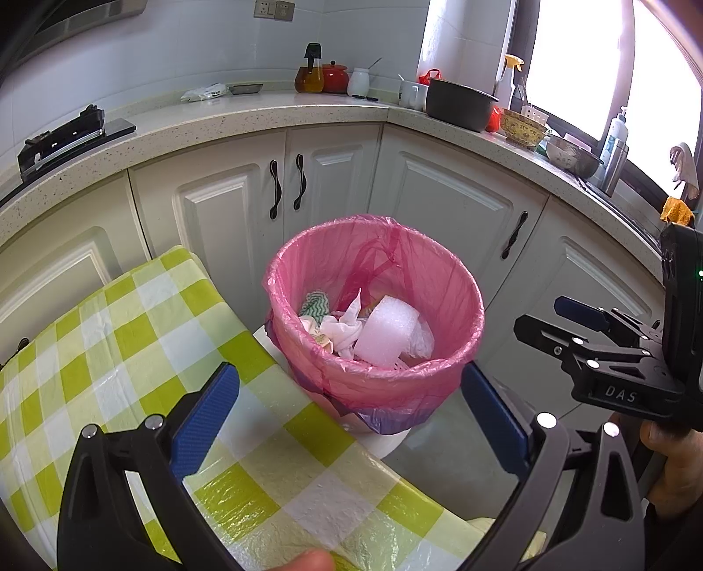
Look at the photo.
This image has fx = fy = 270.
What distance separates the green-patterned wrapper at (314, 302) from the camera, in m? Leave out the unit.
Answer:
0.399
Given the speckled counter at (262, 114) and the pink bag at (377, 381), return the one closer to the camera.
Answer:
pink bag
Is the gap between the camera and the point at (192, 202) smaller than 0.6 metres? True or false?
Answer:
true
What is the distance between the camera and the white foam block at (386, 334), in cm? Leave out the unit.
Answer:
29.3
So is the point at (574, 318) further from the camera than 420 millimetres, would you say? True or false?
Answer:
false
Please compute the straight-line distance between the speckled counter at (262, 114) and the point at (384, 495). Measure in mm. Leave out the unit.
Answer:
516
